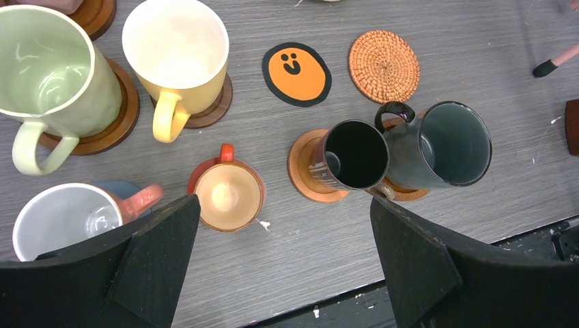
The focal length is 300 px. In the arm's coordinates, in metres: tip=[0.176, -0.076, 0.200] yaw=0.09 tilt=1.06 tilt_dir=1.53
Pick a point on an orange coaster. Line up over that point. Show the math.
Orange coaster: at (318, 193)
Where the gripper would land: (252, 207)
Offset right in the image ≈ 0.084 m
Offset up in the image ≈ 0.020 m
Image right, in the arm's axes = (cos(yaw), sin(yaw)) = (cos(0.09), sin(0.09)) = (0.996, 0.090)
Image up, in the arm's axes = (-sin(yaw), cos(yaw)) = (-0.090, 0.996)
Move = offset right × image right + offset up × image up = 0.084 × (0.996, 0.090) + 0.020 × (-0.090, 0.996) = (0.082, 0.027) m
Goal = tip + move = (0.176, -0.076) + (0.082, 0.027) = (0.258, -0.049) m
Distance to move = √(0.082² + 0.027²) = 0.086 m
Lined up before moving (within 0.02 m)? 0.086 ≥ 0.02, so no
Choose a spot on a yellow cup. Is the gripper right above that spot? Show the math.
Yellow cup: at (175, 39)
Where the gripper would land: (252, 207)
Offset right in the image ≈ -0.076 m
Offset up in the image ≈ 0.151 m
Image right, in the arm's axes = (cos(yaw), sin(yaw)) = (cos(0.09), sin(0.09)) = (0.996, 0.090)
Image up, in the arm's axes = (-sin(yaw), cos(yaw)) = (-0.090, 0.996)
Move = offset right × image right + offset up × image up = -0.076 × (0.996, 0.090) + 0.151 × (-0.090, 0.996) = (-0.089, 0.144) m
Goal = tip + move = (0.176, -0.076) + (-0.089, 0.144) = (0.087, 0.068) m
Distance to move = √((-0.089)² + 0.144²) = 0.169 m
Lined up (within 0.02 m)? 0.169 ≥ 0.02, so no
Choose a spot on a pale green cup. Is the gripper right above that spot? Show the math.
Pale green cup: at (65, 76)
Where the gripper would land: (252, 207)
Offset right in the image ≈ -0.184 m
Offset up in the image ≈ 0.126 m
Image right, in the arm's axes = (cos(yaw), sin(yaw)) = (cos(0.09), sin(0.09)) = (0.996, 0.090)
Image up, in the arm's axes = (-sin(yaw), cos(yaw)) = (-0.090, 0.996)
Move = offset right × image right + offset up × image up = -0.184 × (0.996, 0.090) + 0.126 × (-0.090, 0.996) = (-0.195, 0.109) m
Goal = tip + move = (0.176, -0.076) + (-0.195, 0.109) = (-0.019, 0.033) m
Distance to move = √((-0.195)² + 0.109²) = 0.223 m
Lined up (within 0.02 m)? 0.223 ≥ 0.02, so no
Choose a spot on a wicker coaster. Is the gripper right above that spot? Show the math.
Wicker coaster: at (384, 68)
Where the gripper would land: (252, 207)
Offset right in the image ≈ 0.181 m
Offset up in the image ≈ 0.191 m
Image right, in the arm's axes = (cos(yaw), sin(yaw)) = (cos(0.09), sin(0.09)) = (0.996, 0.090)
Image up, in the arm's axes = (-sin(yaw), cos(yaw)) = (-0.090, 0.996)
Move = offset right × image right + offset up × image up = 0.181 × (0.996, 0.090) + 0.191 × (-0.090, 0.996) = (0.163, 0.207) m
Goal = tip + move = (0.176, -0.076) + (0.163, 0.207) = (0.339, 0.131) m
Distance to move = √(0.163² + 0.207²) = 0.263 m
Lined up (within 0.02 m)? 0.263 ≥ 0.02, so no
